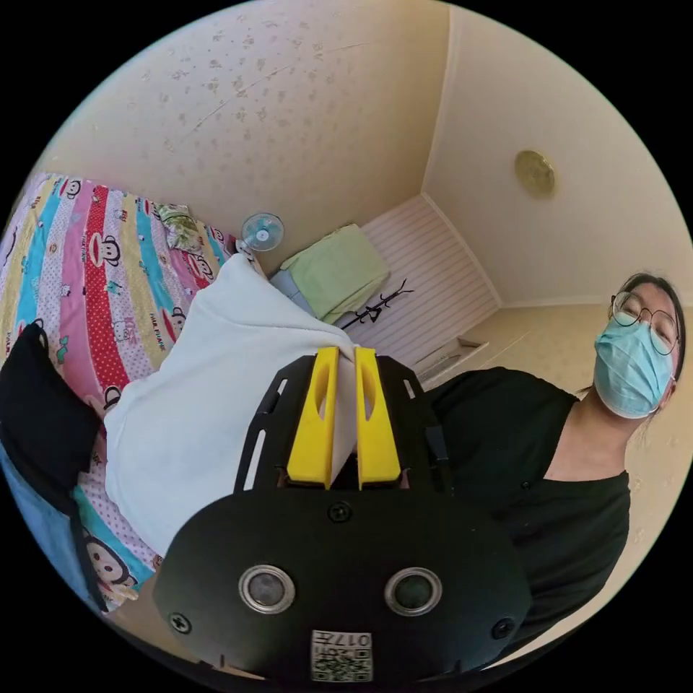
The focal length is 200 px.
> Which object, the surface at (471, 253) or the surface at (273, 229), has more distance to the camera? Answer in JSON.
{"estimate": "surface at (471, 253)"}
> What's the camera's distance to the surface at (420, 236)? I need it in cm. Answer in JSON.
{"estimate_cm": 243}
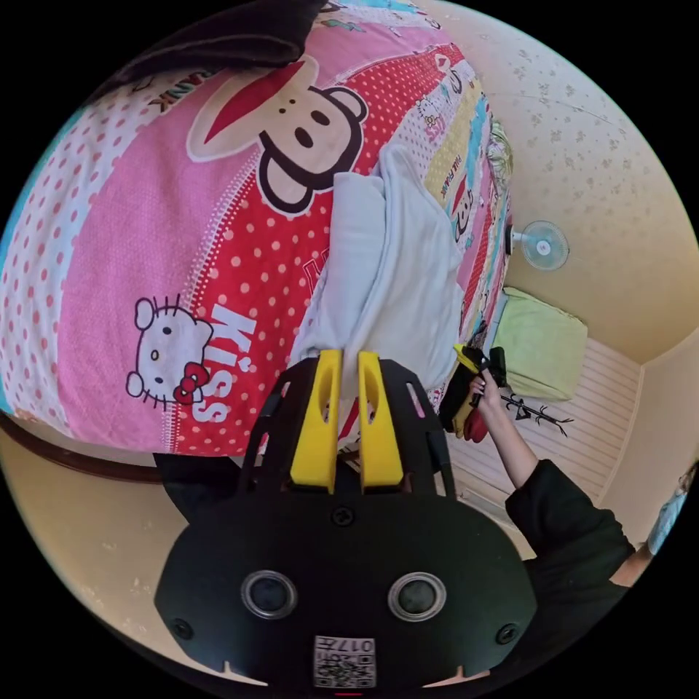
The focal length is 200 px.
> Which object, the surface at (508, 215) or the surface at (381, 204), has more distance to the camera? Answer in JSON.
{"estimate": "surface at (508, 215)"}
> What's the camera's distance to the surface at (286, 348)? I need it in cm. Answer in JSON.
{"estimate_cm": 18}
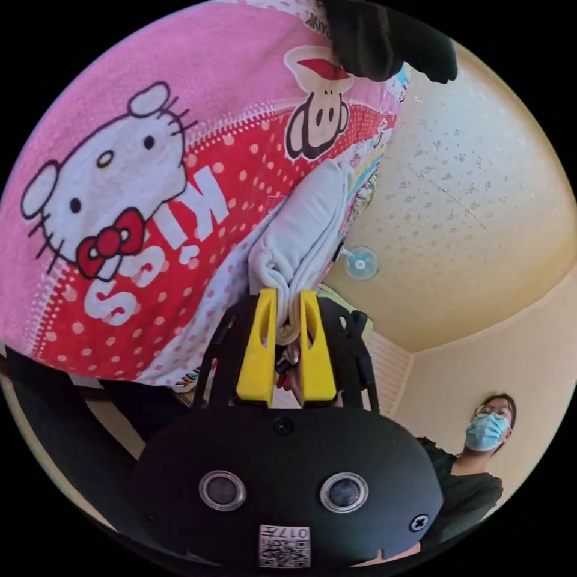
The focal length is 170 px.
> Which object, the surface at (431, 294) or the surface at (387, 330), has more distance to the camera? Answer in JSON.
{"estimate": "surface at (387, 330)"}
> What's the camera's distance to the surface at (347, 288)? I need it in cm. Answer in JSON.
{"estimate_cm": 227}
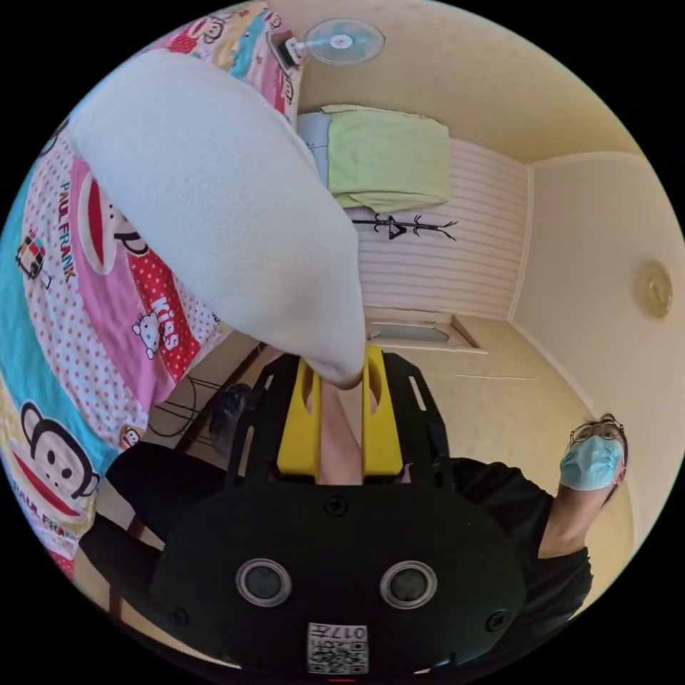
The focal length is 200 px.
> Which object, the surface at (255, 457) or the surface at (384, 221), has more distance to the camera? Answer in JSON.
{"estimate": "surface at (384, 221)"}
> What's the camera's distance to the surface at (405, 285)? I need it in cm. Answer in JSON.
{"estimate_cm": 200}
